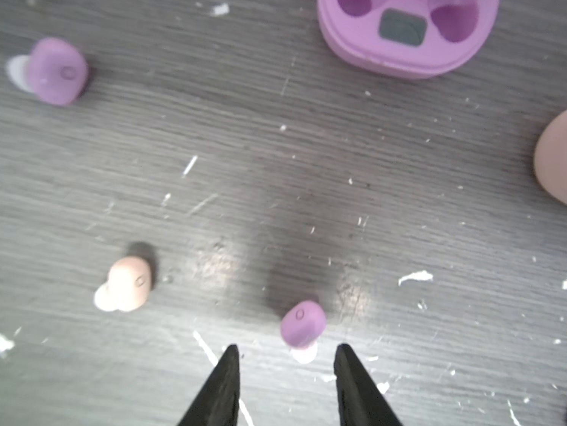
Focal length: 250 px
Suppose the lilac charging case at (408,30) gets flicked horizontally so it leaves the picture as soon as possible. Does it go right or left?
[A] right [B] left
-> A
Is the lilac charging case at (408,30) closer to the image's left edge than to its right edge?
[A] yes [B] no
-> B
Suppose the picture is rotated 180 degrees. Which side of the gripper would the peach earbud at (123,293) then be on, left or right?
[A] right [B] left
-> A
